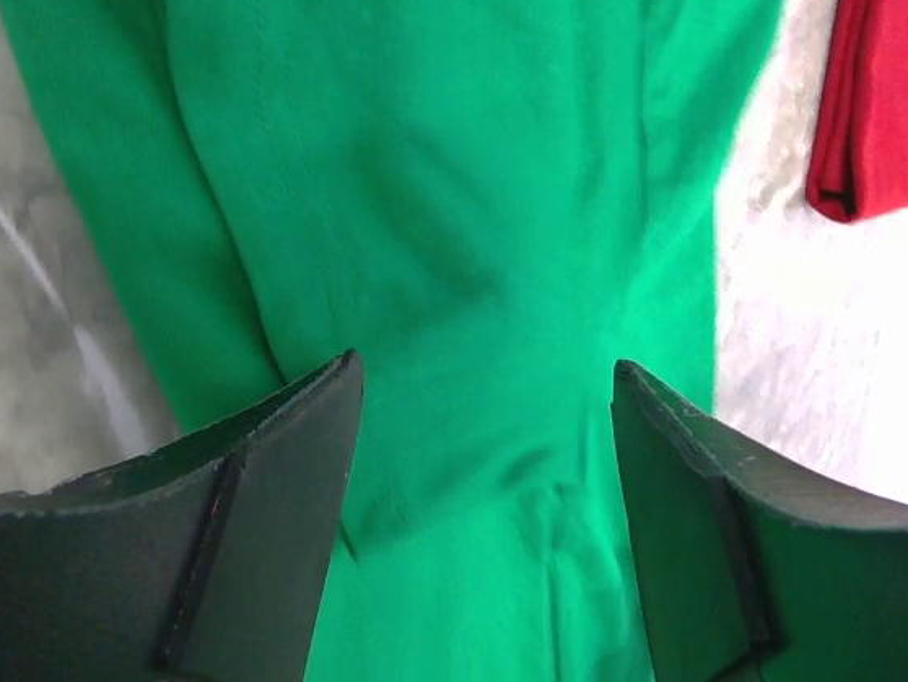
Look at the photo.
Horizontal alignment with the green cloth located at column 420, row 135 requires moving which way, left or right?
Left
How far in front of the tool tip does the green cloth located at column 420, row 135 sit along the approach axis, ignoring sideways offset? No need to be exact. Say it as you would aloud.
Five centimetres
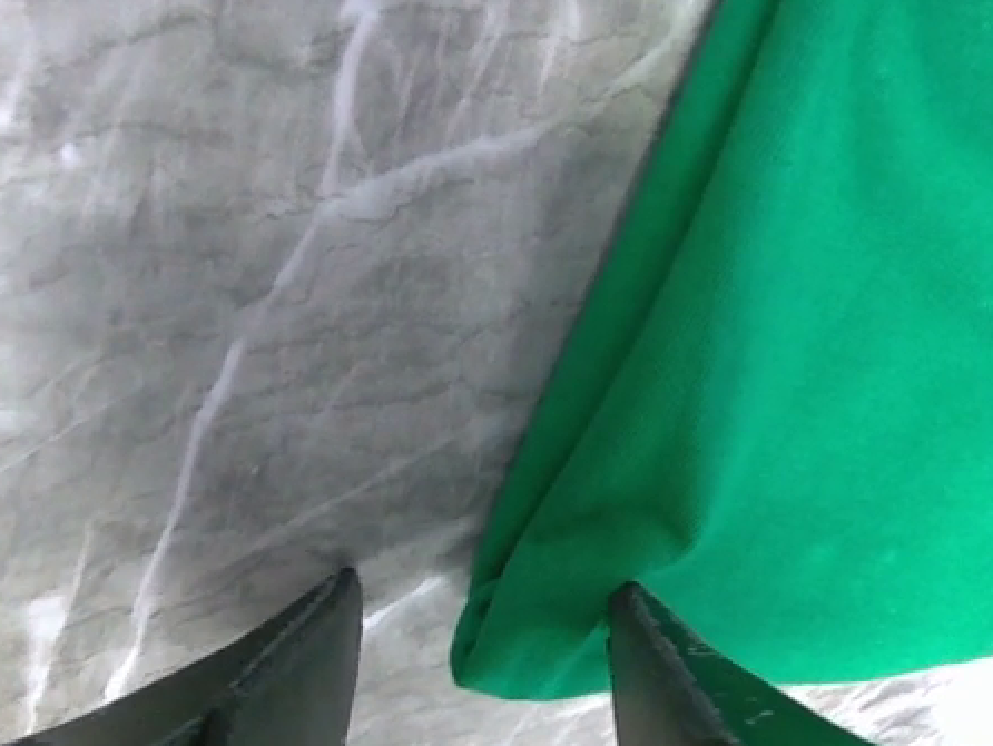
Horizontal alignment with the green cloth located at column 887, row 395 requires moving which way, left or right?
Right
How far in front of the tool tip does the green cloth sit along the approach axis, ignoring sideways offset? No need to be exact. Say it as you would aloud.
Three centimetres
